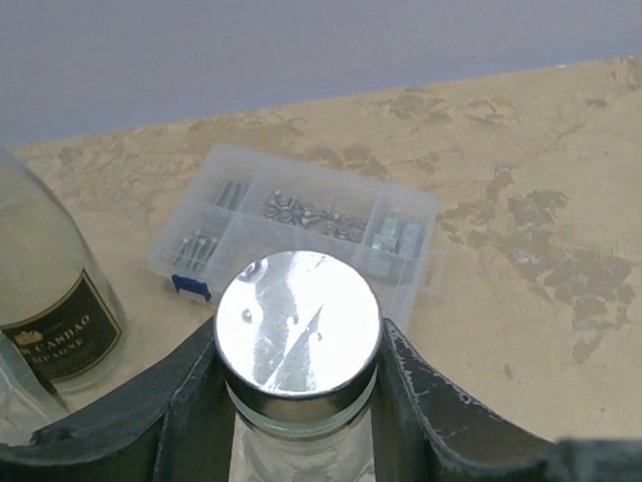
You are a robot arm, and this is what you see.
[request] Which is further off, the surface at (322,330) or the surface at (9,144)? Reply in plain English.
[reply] Between the surface at (9,144) and the surface at (322,330), the one that lies farther from the camera is the surface at (9,144).
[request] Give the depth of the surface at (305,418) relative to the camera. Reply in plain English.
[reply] In camera coordinates, the surface at (305,418) has a depth of 0.11 m.
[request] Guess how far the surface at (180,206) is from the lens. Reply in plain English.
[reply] Seen from the camera, the surface at (180,206) lies at a depth of 0.45 m.
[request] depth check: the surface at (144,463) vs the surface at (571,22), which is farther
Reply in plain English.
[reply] Of the two, the surface at (144,463) and the surface at (571,22), the farther is the surface at (571,22).
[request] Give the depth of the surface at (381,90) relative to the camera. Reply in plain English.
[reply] The surface at (381,90) appears at a camera distance of 0.60 m.
